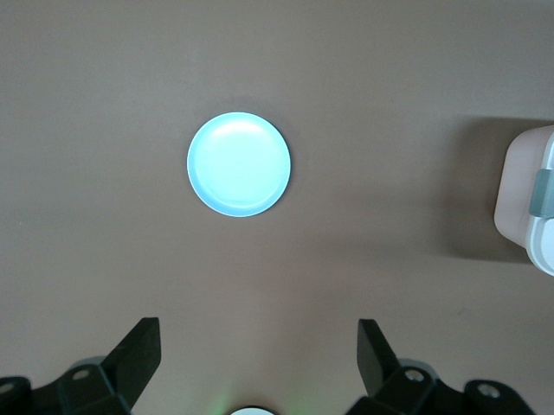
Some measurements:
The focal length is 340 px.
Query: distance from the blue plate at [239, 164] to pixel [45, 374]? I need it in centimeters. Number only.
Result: 63.2
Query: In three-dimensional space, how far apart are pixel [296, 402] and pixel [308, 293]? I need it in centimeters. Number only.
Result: 25.1
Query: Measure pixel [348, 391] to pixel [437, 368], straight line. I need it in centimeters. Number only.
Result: 18.6
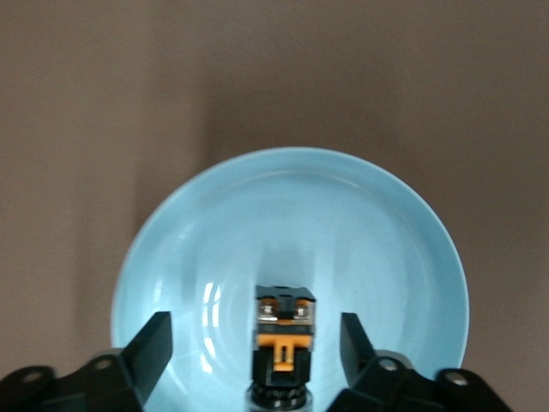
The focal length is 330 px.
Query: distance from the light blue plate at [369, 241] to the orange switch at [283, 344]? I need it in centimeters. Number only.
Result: 7.3
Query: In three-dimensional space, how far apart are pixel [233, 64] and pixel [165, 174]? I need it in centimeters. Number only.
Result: 6.9
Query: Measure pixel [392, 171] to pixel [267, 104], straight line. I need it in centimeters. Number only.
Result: 7.9
